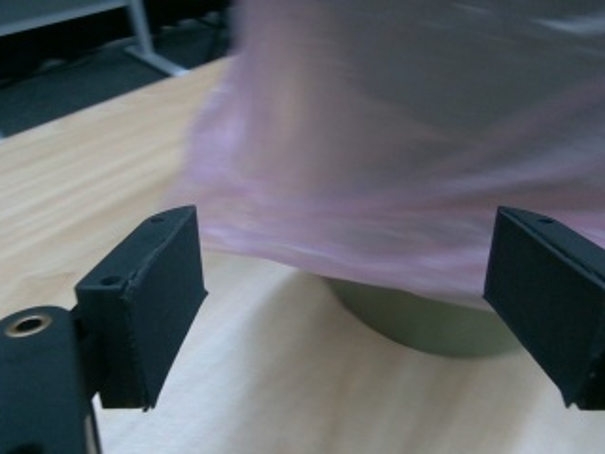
Q1. Tell me the distance from the camera to the spot at (87, 288). Give it in mm. A rough figure will do.
A1. Around 69 mm

Q2. Tell me the distance from the camera to the spot at (8, 313). Give it in mm. A rough figure will do.
A2. Around 229 mm

Q3. Tell me the distance from the camera to the spot at (44, 29). Give it in mm. A rough figure will do.
A3. Around 1800 mm

Q4. Tell me the distance from the camera to the spot at (131, 78). Give it in mm. A rough figure will do.
A4. Around 1829 mm

Q5. Tell me the distance from the camera to the spot at (379, 301). Give it in mm. A rough figure will do.
A5. Around 206 mm

Q6. Tell me the distance from the camera to the spot at (176, 80). Give it in mm. A rough figure will do.
A6. Around 432 mm

Q7. Say how far the spot at (8, 313) is from the spot at (87, 288). Give it in mm. A rough figure will do.
A7. Around 208 mm

